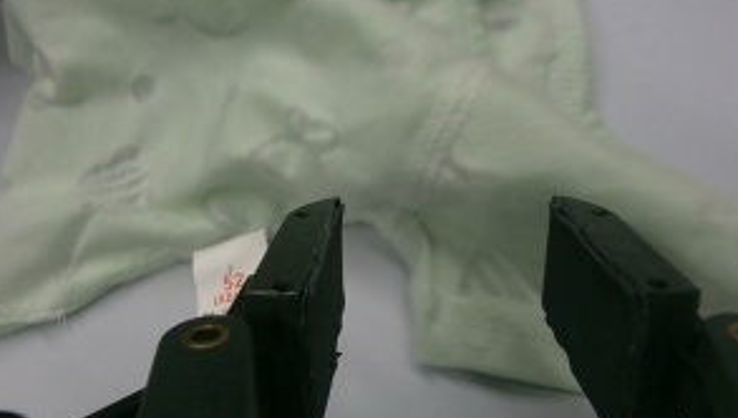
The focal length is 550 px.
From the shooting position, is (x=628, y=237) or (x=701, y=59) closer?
(x=628, y=237)

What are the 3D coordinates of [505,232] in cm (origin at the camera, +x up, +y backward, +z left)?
(-0.5, -11.7, -3.0)

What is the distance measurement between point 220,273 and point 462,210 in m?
0.07

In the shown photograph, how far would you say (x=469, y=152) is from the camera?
0.367ft

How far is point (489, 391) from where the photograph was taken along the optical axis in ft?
0.41

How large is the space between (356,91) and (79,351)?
0.339 feet

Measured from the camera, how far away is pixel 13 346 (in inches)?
6.22

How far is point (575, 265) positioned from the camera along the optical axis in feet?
0.27

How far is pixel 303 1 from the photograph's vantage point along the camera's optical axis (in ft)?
0.51

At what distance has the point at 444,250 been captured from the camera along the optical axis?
0.13m

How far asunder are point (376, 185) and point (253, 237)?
4.7cm

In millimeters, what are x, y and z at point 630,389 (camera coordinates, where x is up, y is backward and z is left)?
(-23, -69, -34)

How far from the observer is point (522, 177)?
0.349 ft

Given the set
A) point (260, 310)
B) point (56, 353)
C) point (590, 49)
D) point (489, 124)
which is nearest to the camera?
point (260, 310)

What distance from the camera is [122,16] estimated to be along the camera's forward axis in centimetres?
16.7

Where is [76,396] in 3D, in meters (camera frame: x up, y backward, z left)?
(-0.048, -0.145, 0.075)

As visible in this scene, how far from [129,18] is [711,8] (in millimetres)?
195

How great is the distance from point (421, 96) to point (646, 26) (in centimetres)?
11.1

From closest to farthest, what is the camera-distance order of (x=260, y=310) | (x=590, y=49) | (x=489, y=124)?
(x=260, y=310) < (x=489, y=124) < (x=590, y=49)

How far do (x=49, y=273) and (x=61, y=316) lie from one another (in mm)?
13

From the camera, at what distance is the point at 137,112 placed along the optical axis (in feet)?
0.57

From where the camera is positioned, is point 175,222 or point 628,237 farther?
point 175,222
